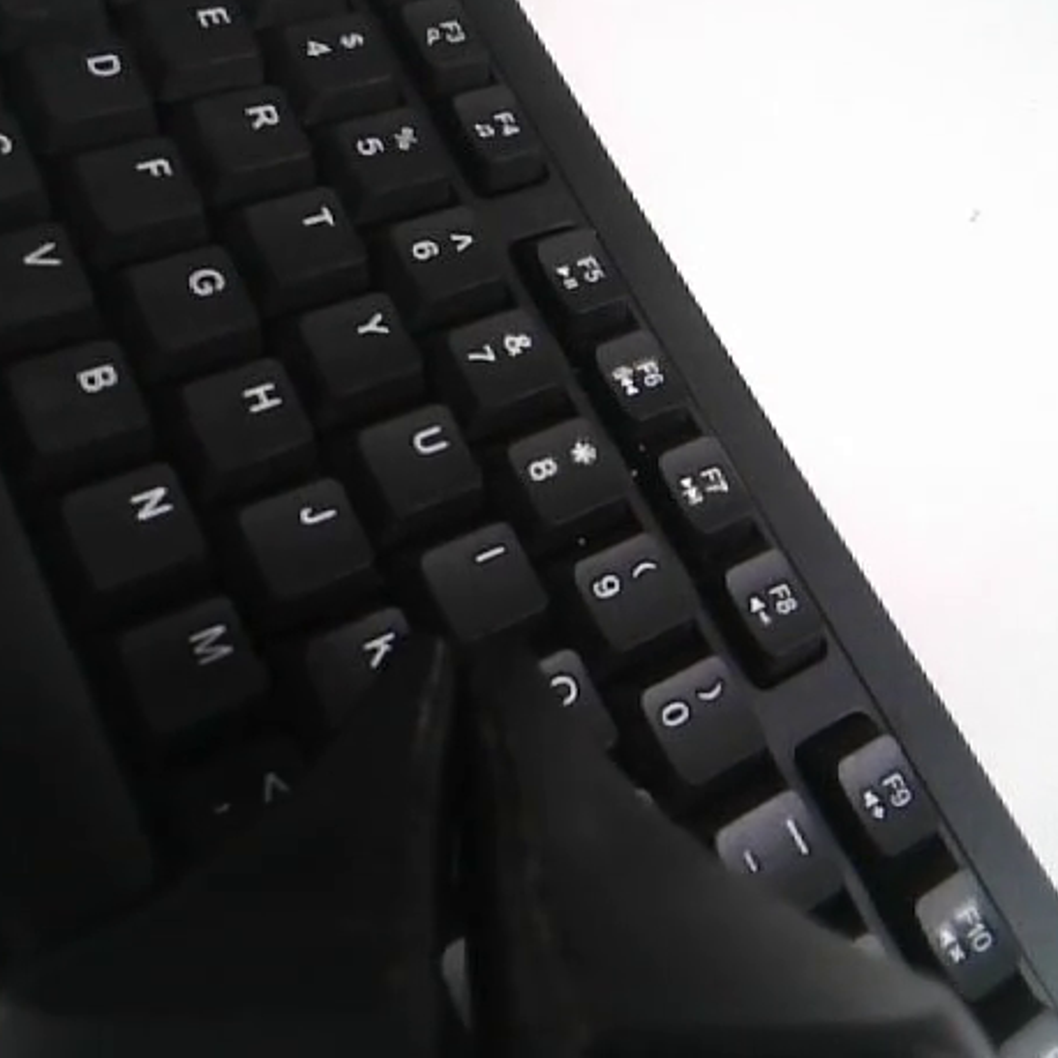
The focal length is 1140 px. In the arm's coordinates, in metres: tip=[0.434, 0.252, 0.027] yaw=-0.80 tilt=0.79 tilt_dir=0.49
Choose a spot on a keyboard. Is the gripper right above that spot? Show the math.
Keyboard: pixel (202, 329)
Spot straight below the gripper: (408, 797)
Error right in the picture ~ -0.030 m
Error up in the picture ~ 0.060 m
Picture right, in the arm's axes = (cos(yaw), sin(yaw)) = (cos(-0.80), sin(-0.80)) = (0.697, -0.717)
Picture up, in the arm's axes = (-sin(yaw), cos(yaw)) = (0.717, 0.697)
Move = error right * picture right + error up * picture up = -0.030 * (0.697, -0.717) + 0.060 * (0.717, 0.697) = (0.022, 0.063) m
New position = tip + move = (0.434, 0.252) + (0.022, 0.063) = (0.456, 0.315) m
Length of the move = sqrt(0.022**2 + 0.063**2) = 0.067 m
Lined up (within 0.02 m)? 0.067 >= 0.02, so no
